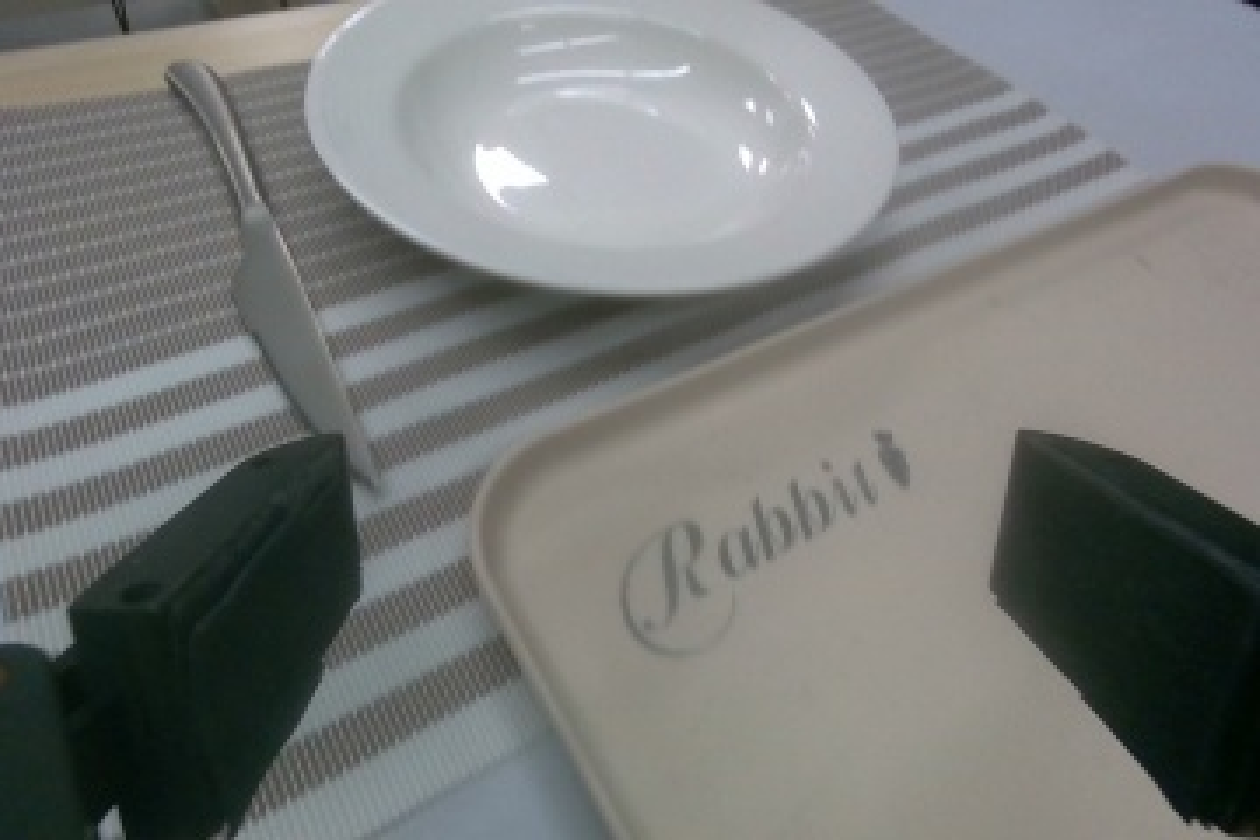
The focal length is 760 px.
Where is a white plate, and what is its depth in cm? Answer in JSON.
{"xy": [614, 148], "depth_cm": 30.3}
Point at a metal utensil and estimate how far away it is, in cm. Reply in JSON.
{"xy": [271, 295], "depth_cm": 24.0}
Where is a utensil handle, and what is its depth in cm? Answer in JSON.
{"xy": [190, 78], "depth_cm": 30.3}
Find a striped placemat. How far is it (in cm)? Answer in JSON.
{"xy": [124, 397], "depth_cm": 21.4}
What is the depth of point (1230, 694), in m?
0.064
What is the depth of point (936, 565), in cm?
20.5
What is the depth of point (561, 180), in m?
0.288
